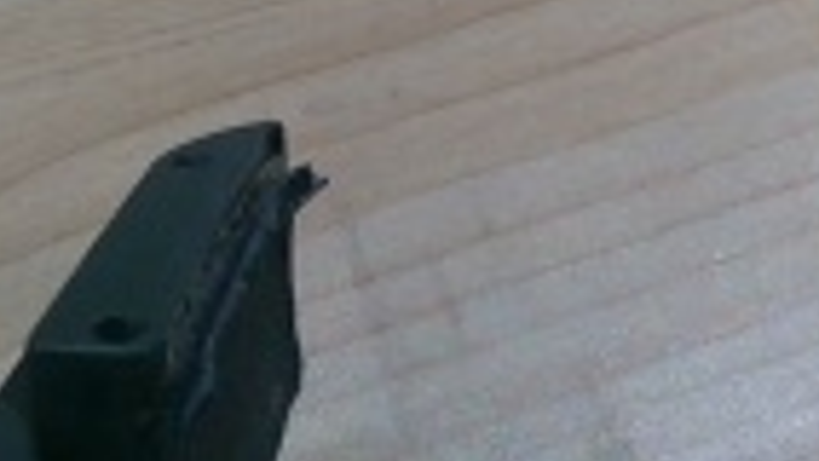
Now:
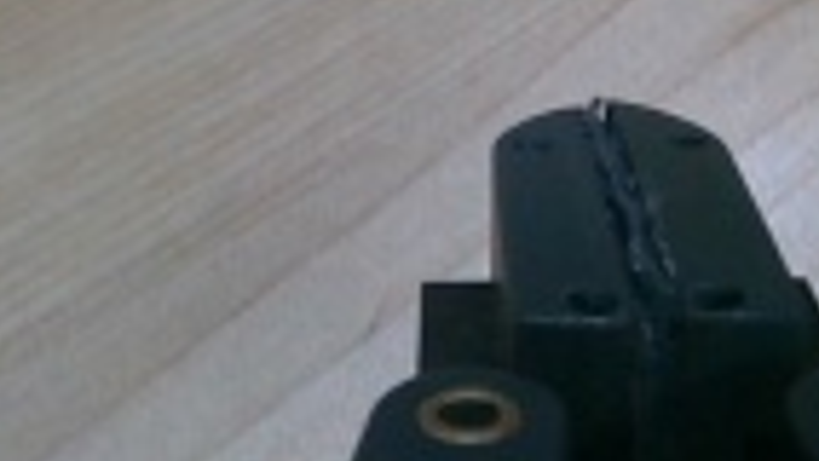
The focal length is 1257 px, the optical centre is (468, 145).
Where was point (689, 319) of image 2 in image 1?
on the gripper
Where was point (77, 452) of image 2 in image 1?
out of view
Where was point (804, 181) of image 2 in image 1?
out of view
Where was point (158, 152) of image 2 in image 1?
out of view
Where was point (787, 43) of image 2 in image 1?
out of view
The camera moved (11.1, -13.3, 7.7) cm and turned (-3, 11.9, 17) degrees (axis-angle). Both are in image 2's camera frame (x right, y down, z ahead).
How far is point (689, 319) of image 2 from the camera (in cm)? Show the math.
In image 1: it moves with the camera, so can't triangulate
Depth ≈ 7.9 cm
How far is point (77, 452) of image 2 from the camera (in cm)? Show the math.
In image 1: out of view, so can't triangulate
Depth ≈ 13.2 cm
